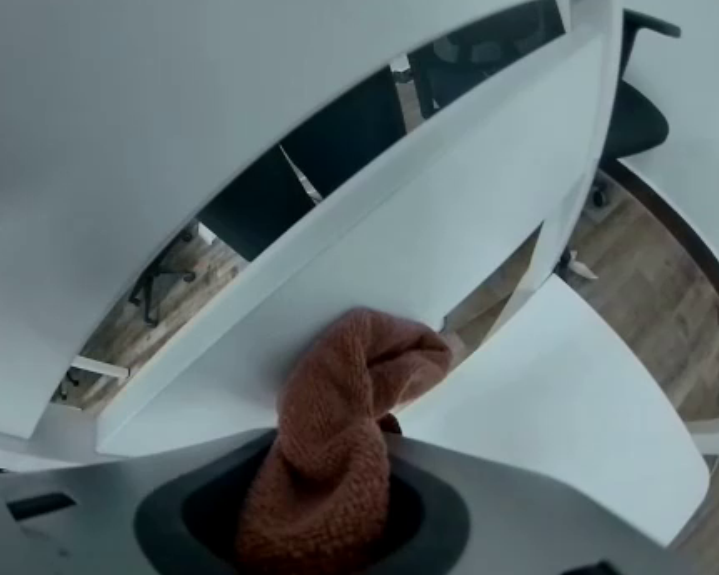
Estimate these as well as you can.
distance camera to the spot at (326, 489) (cm): 7.3
depth reading for the spot at (304, 462) (cm): 7.7
the spot at (249, 225)–the spot at (326, 489) distance (cm): 35.0
depth reading for the spot at (249, 225) (cm): 34.2
